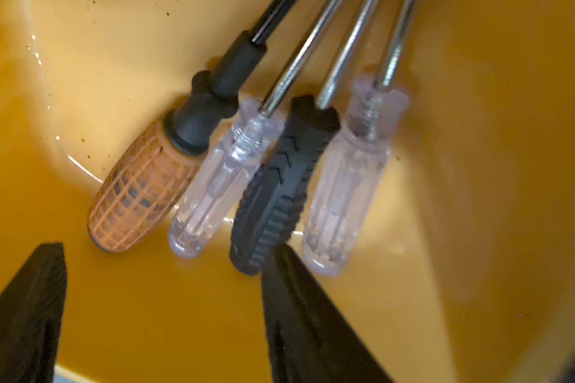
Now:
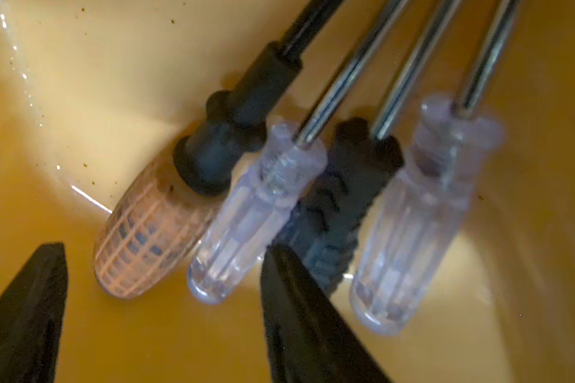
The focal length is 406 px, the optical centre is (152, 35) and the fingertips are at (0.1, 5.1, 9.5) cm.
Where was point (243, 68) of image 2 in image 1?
[222, 52]
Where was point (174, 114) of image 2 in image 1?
[164, 91]
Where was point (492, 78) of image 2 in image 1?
[400, 60]
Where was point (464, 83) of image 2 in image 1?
[381, 64]
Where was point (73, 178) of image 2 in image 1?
[70, 150]
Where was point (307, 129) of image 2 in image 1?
[269, 101]
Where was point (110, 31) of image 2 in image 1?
[116, 19]
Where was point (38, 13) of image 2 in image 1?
[54, 3]
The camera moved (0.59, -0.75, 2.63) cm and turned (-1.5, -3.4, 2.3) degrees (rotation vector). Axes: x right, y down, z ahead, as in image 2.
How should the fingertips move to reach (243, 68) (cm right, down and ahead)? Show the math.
Same point in image 1: (222, 52)
Lens distortion: small
Without the rotation = (222, 52) rotated by (1.5, 3.4, -2.3) degrees = (247, 38)
Shift in y = 38 - 68 = -30 px
Pixels from centre = 38 - 35 = 3 px
Depth = (focal length × move down - pixels from centre × move ahead) / shift = (406 × (-0.75) - 3 × 2.63) / (-30) = (-304.5 - 7.89) / (-30) = -312.39 / (-30) = 10.4 cm
Right of the camera = (x - centre x) × depth / focal length = (243 - 152) × 10.4 / 406 = 2.3 cm
Down from the camera = (y - centre y) × depth / focal length = (68 - 35) × 10.4 / 406 = 0.8 cm
From the fingertips = (right, down, depth) - fingertips = (2.3, 0.8, 10.4) - (0.1, 5.1, 9.5) = (2.2, -4.3, 0.9) cm
Would closing now pinch that exact spot? no
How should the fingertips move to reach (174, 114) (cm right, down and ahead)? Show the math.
Same point in image 1: (164, 91)
Lens distortion: small
Without the rotation = (164, 91) rotated by (1.5, 3.4, -2.3) degrees = (190, 79)
Shift in y = 79 - 114 = -35 px
Pixels from centre = 79 - 35 = 44 px
Depth = (focal length × move down - pixels from centre × move ahead) / shift = (406 × (-0.75) - 44 × 2.63) / (-35) = (-304.5 - 115.72) / (-35) = -420.22 / (-35) = 12.0 cm
Right of the camera = (x - centre x) × depth / focal length = (174 - 152) × 12.0 / 406 = 0.7 cm
Down from the camera = (y - centre y) × depth / focal length = (114 - 35) × 12.0 / 406 = 2.3 cm
From the fingertips = (right, down, depth) - fingertips = (0.7, 2.3, 12.0) - (0.1, 5.1, 9.5) = (0.6, -2.8, 2.5) cm
Would closing now pinch that exact spot? no
